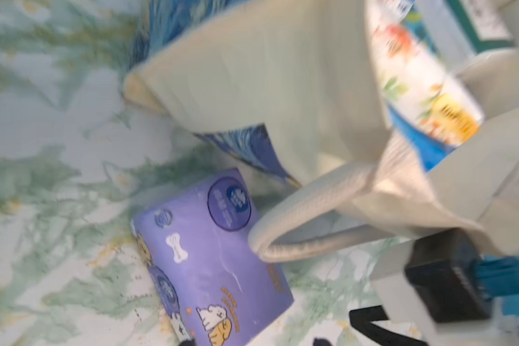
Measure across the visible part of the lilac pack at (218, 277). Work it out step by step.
Real span ≈ 13.0 cm
Edges: (181, 194), (247, 343)
Apparent span = √((247 - 181)² + (343 - 194)²) = 163 px
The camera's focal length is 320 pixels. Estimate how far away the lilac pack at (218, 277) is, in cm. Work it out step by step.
Distance from the camera = focal length × real span / apparent span = 320 × 13.0 / 163 = 25.5 cm
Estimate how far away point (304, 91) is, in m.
0.15
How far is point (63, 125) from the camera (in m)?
0.28
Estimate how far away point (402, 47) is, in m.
0.16
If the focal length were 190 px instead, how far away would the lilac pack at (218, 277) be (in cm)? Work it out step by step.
Distance from the camera = focal length × real span / apparent span = 190 × 13.0 / 163 = 15.2 cm
